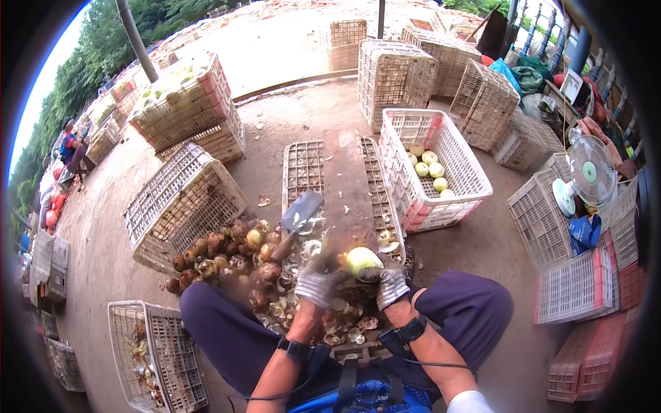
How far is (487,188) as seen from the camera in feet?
2.213

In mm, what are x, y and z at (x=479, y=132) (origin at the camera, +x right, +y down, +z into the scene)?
(962, -547, 1024)

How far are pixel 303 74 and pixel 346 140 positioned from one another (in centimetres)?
117.9

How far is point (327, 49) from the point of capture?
1292 mm

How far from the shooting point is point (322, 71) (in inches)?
57.45

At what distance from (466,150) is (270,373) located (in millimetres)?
1036

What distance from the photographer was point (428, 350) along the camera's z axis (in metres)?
0.317

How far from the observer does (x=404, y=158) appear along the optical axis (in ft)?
2.432

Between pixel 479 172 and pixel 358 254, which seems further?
pixel 479 172

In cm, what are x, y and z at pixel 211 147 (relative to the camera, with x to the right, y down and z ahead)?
(-65.0, -38.8, 100.3)

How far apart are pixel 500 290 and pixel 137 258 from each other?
1125 millimetres

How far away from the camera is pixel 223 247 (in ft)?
2.625

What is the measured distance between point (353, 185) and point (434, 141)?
705 mm

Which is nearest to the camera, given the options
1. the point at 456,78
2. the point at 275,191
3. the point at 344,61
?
the point at 275,191

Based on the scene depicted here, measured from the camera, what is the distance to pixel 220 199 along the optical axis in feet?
3.239

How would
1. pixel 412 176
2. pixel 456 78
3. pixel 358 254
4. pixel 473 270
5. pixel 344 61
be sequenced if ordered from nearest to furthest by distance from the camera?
pixel 358 254 < pixel 412 176 < pixel 473 270 < pixel 456 78 < pixel 344 61

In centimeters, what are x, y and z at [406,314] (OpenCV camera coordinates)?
(15.0, 18.8, 36.2)

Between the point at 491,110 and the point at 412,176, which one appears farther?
the point at 491,110

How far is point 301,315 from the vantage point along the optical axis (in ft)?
1.200

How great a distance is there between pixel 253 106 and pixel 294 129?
1.477ft

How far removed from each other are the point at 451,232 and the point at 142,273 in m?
1.646

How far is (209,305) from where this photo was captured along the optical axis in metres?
0.349

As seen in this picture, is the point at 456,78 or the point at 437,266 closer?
the point at 437,266
